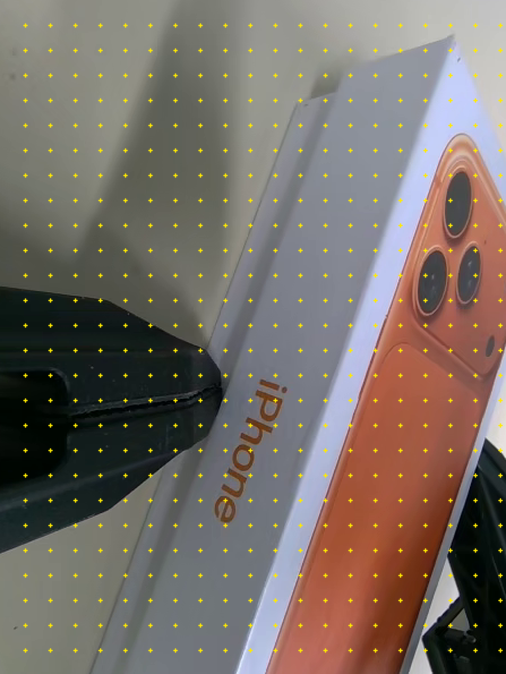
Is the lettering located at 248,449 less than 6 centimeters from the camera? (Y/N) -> N
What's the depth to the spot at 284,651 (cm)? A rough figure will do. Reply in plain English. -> In this image, the depth of the spot at 284,651 is roughly 8 centimeters.
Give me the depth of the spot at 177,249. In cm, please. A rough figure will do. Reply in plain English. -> The depth at the spot at 177,249 is 10 centimeters.
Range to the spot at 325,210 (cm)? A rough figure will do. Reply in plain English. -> The spot at 325,210 lies at roughly 9 centimeters from the camera.
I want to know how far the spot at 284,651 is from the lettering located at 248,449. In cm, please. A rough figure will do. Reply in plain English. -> Measured point to point, the spot at 284,651 and the lettering located at 248,449 are 4 centimeters apart.
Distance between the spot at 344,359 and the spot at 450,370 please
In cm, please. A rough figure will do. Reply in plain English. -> From the spot at 344,359 to the spot at 450,370 it is 5 centimeters.
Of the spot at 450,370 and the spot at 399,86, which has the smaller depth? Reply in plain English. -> Out of the spot at 450,370 and the spot at 399,86, closest to the camera is the spot at 399,86.
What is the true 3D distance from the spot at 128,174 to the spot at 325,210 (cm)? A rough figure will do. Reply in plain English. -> The segment joining the spot at 128,174 and the spot at 325,210 has a length of 4 centimeters.
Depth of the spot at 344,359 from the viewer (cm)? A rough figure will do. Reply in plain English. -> The range from the camera to the spot at 344,359 is 8 centimeters.
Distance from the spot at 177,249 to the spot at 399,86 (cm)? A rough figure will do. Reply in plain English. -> Measured in 3D, the distance from the spot at 399,86 to the spot at 177,249 is 6 centimeters.
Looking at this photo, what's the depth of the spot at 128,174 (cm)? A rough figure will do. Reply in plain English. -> Seen from the camera, the spot at 128,174 lies at a depth of 9 centimeters.
